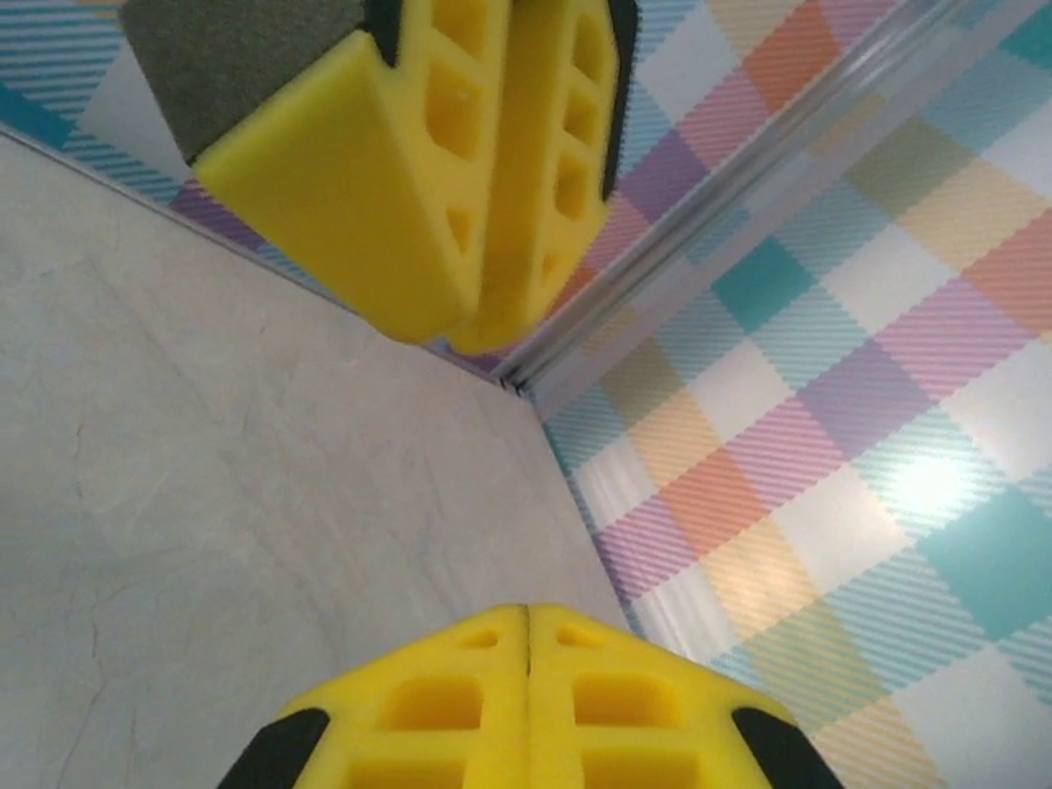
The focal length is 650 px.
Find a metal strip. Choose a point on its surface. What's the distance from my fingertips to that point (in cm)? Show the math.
Where the fingertips would meet: pixel (528, 640), depth ≈ 9.3 cm
Metal strip: pixel (830, 99), depth ≈ 70.1 cm
Ahead = object depth − fingertip depth = 70.1 − 9.3 = 60.8 cm
Right of the fingertips ≈ 34.1 cm
Down from the fingertips ≈ -36.1 cm
Total distance = √(ahead² + right² + down²) = √(60.8² + 34.1² + (-36.1)²) = 78.5 cm
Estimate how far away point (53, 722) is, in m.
0.244
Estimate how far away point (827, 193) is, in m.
0.697
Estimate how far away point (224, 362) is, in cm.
44.4
